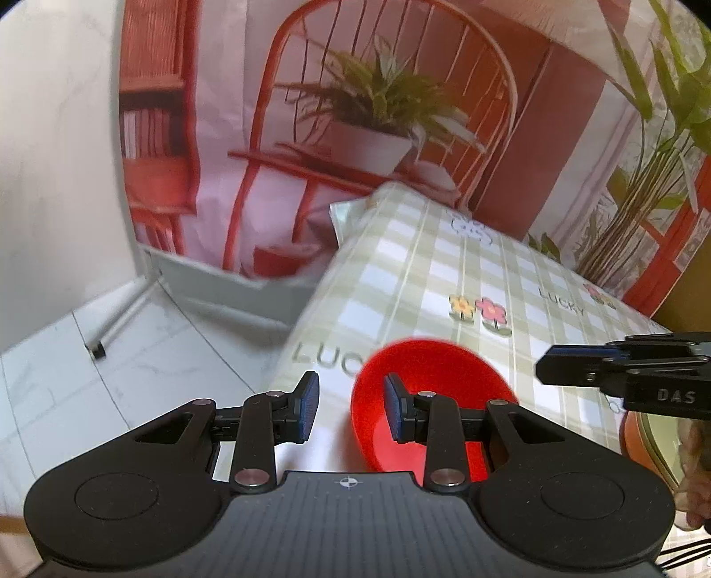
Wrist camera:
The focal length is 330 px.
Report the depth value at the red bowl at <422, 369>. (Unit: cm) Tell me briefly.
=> Approximately 21 cm.
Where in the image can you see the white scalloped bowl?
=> This image doesn't seem to have a white scalloped bowl in it.
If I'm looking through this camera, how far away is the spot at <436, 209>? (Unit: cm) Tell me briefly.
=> Its depth is about 50 cm.
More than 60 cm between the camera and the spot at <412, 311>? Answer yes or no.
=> no
